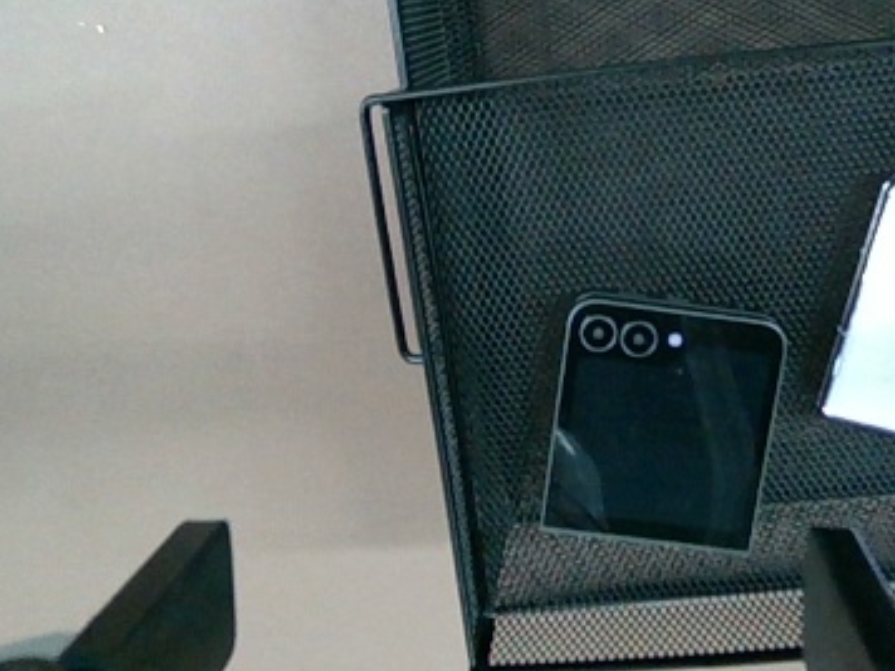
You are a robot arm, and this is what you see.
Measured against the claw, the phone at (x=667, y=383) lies right.
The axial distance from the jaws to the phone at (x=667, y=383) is 5.9 in.
